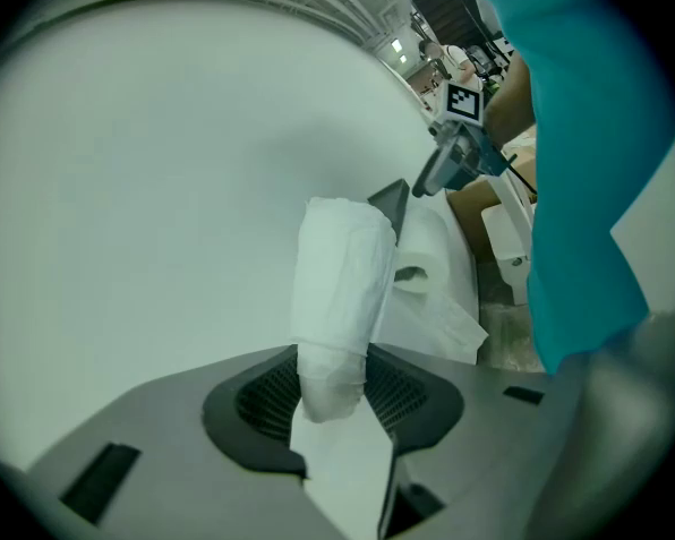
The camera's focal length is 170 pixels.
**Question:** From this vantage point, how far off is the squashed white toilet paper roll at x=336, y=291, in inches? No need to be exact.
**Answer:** Approx. 4 in

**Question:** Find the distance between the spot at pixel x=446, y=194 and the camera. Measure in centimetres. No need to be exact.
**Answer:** Approx. 86 cm

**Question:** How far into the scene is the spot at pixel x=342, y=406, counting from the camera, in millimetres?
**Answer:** Approx. 103 mm

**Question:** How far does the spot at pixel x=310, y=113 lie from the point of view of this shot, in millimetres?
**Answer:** Approx. 299 mm

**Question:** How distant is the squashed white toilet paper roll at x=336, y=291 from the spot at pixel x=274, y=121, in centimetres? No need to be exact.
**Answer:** Approx. 33 cm

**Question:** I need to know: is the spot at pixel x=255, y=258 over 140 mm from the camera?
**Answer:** Yes

